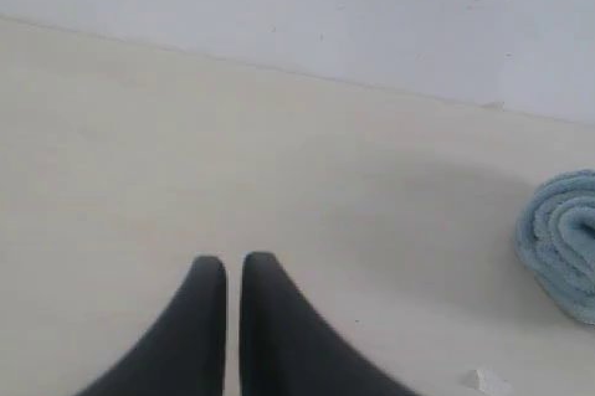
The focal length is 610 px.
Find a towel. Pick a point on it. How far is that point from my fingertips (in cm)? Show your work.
Where the fingertips would meet: at (242, 326), depth ≈ 12.0 cm
Towel: at (583, 246), depth ≈ 37.7 cm
Ahead = object depth - fingertip depth = 37.7 - 12.0 = 25.7 cm
Right of the fingertips ≈ 21.2 cm
Down from the fingertips ≈ 1.9 cm
Total distance = √(ahead² + right² + down²) = √(25.7² + 21.2² + 1.9²) = 33.4 cm
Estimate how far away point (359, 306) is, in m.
0.377
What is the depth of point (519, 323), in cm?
39.4
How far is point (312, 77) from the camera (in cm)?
65.4
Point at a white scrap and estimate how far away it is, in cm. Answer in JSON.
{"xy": [488, 381], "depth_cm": 35.1}
